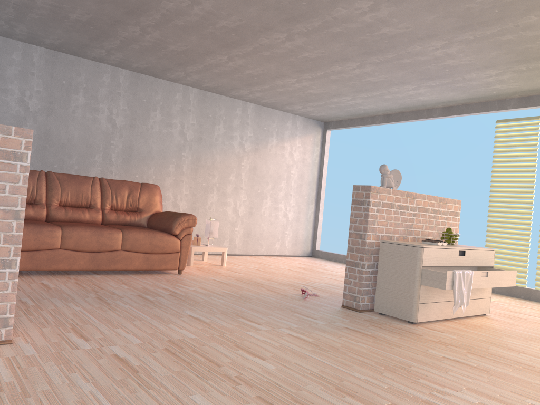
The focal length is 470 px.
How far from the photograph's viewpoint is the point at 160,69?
610cm

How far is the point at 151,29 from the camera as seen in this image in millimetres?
4709

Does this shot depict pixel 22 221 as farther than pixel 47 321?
No

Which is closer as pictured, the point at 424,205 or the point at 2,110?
the point at 424,205

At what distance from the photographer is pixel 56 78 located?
5.74 metres

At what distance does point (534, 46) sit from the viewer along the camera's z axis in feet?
13.9

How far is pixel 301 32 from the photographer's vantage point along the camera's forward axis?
14.5 ft

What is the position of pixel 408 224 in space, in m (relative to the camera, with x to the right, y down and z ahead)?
(1.25, 0.20, 4.22)

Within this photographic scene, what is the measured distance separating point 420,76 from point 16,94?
4.72m

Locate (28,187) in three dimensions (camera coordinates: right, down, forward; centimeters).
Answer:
(-241, -15, 468)

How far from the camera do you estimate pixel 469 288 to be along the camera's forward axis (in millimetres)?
3622

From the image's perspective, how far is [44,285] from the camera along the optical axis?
3.77 m

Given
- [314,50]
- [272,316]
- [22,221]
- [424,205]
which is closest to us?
[22,221]

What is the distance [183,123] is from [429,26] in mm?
3875

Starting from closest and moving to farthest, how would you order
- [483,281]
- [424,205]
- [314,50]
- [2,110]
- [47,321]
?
[47,321], [483,281], [424,205], [314,50], [2,110]

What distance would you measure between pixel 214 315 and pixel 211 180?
4.06 meters

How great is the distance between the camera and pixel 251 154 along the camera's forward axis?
760 centimetres

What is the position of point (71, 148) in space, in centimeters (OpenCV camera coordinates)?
(-250, -67, 590)

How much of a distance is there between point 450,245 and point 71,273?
138 inches

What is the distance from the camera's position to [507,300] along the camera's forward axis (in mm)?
5332

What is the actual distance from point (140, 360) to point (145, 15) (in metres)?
3.33

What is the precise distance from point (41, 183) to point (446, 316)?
406cm

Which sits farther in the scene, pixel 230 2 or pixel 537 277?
pixel 537 277
